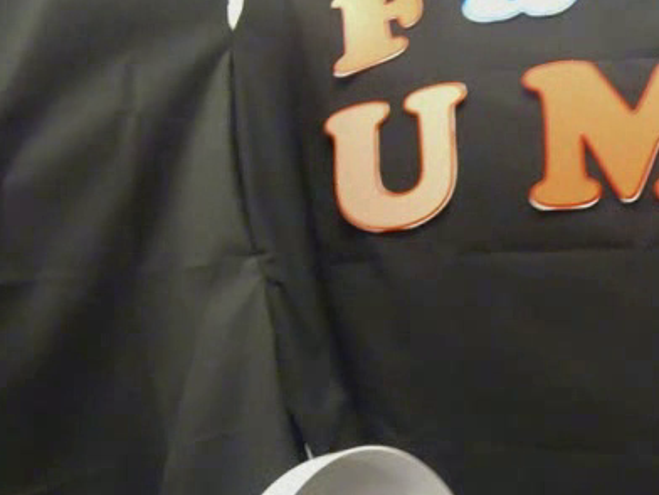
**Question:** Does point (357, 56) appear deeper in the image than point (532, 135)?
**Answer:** Yep

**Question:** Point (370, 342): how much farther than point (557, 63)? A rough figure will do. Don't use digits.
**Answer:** Eight inches

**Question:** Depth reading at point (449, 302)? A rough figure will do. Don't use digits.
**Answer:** Forty-three inches

